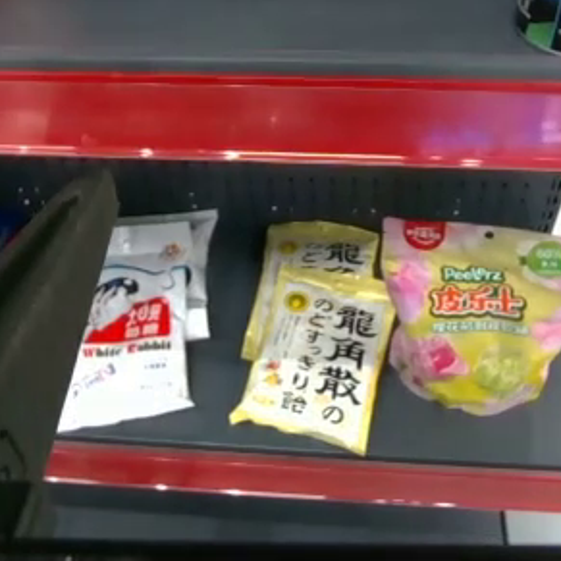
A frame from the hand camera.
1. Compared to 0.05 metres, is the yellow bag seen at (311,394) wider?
Yes.
